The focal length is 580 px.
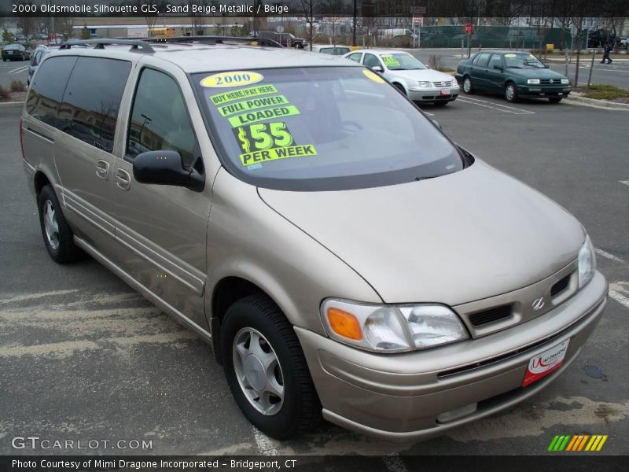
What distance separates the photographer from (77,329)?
13.1 feet

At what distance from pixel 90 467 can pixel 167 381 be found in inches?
28.5

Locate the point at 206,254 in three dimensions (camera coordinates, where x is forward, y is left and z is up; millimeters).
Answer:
(2928, 543, -93)

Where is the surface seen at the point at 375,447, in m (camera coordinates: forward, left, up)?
(2.82, -0.29, -1.02)

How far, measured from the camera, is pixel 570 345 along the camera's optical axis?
269cm

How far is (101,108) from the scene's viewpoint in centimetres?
391

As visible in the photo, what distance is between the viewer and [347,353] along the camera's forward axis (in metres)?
2.28

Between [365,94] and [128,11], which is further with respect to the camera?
[128,11]

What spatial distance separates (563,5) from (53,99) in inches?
1143

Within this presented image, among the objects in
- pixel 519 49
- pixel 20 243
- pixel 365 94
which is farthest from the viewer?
pixel 519 49

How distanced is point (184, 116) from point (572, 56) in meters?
42.6

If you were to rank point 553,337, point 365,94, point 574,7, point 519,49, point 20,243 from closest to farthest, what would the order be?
1. point 553,337
2. point 365,94
3. point 20,243
4. point 574,7
5. point 519,49

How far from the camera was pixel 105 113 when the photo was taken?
3844 millimetres

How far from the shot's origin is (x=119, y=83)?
379cm

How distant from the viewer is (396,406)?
7.36 ft

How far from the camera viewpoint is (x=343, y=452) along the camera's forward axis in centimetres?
278

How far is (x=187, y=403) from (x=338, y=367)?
4.01ft

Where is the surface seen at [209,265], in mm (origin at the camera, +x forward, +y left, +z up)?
(2918, 525, -147)

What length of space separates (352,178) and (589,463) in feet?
5.74

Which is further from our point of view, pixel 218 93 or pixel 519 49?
pixel 519 49

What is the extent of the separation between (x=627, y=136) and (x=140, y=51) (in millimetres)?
10742

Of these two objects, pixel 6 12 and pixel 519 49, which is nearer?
pixel 519 49

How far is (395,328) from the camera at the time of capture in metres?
2.26
